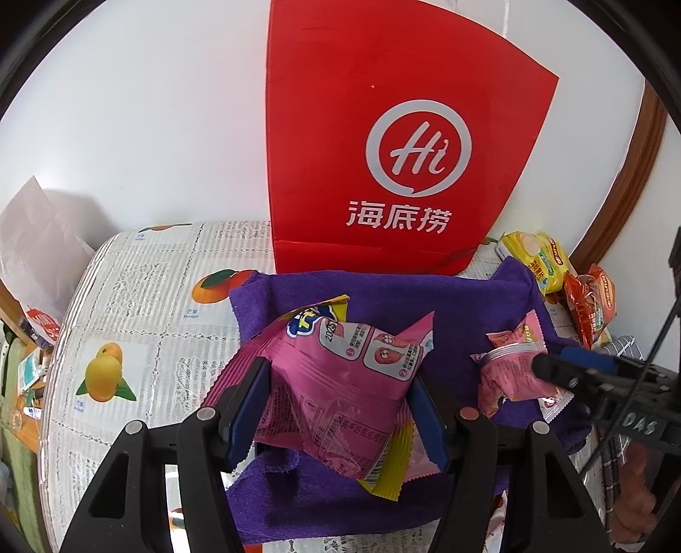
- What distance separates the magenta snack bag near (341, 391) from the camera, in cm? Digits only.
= 9.9
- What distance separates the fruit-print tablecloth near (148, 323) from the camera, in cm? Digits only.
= 21.8
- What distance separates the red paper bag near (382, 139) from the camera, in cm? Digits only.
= 15.8
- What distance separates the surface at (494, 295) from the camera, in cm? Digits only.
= 26.7
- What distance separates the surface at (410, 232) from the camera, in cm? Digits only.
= 23.2
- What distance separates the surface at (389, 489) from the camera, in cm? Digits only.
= 10.2
